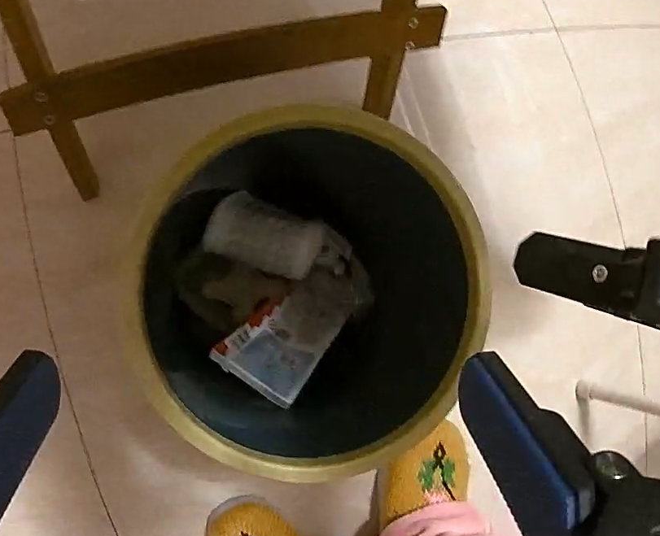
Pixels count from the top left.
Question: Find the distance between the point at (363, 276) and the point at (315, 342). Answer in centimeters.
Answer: 7.8

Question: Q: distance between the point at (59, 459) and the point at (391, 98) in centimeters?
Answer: 55.5

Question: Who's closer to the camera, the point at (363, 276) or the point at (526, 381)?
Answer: point at (363, 276)

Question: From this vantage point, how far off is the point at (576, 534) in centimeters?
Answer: 6.8

